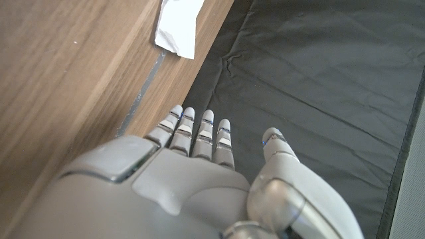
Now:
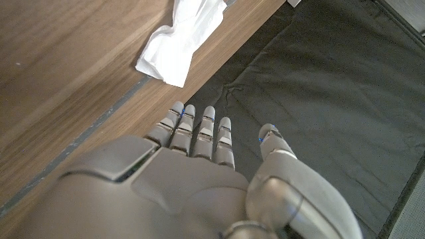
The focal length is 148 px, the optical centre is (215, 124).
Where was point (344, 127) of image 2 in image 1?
[346, 59]
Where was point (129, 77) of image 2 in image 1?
[149, 55]
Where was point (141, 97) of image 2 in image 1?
[159, 79]
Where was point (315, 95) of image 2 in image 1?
[311, 38]
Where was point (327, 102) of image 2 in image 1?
[324, 41]
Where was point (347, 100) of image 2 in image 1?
[343, 33]
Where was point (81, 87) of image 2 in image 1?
[118, 68]
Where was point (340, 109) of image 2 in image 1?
[338, 44]
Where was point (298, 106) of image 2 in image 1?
[298, 54]
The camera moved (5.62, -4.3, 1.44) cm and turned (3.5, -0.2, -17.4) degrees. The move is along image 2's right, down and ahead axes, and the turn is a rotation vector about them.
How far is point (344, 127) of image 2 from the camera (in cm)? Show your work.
Same point in image 1: (346, 59)
Lens distortion: small, but non-square pixels can throw off triangulation
Depth ≈ 56.1 cm
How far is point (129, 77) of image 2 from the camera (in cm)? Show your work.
Same point in image 1: (149, 55)
Lens distortion: small, but non-square pixels can throw off triangulation
Depth ≈ 20.9 cm
